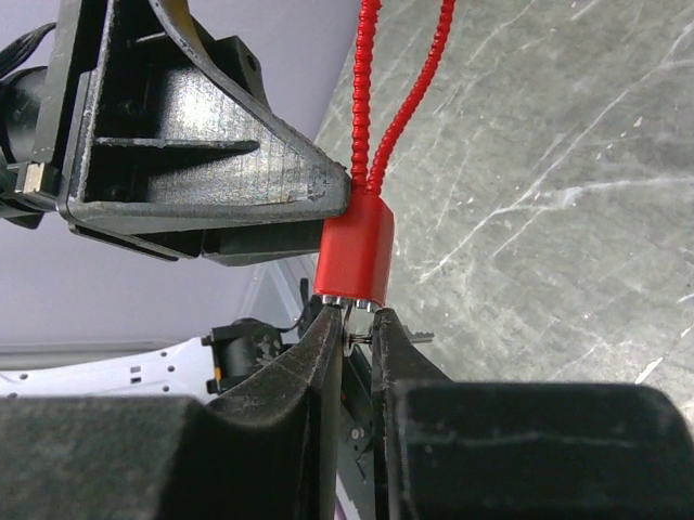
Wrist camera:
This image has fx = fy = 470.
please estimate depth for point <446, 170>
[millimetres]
429 millimetres
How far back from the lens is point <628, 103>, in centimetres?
28.8 centimetres
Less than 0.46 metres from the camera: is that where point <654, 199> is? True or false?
true
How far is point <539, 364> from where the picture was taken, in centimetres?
32.8 centimetres
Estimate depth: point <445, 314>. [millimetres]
415 millimetres
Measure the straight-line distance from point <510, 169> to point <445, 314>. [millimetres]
137 millimetres
